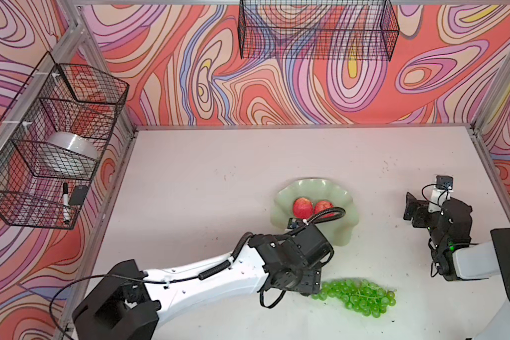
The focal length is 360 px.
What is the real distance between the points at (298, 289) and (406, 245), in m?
0.363
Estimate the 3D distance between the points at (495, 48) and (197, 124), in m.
0.965
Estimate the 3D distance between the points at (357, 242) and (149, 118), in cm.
80.3
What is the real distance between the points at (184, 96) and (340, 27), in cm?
52.9
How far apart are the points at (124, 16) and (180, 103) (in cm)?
31.1
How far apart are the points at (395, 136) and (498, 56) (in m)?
0.380
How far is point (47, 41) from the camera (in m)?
0.853
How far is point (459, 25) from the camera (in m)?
1.016
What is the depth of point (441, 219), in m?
0.789
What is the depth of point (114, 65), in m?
1.076
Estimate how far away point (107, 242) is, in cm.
97.1
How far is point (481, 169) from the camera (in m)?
1.135
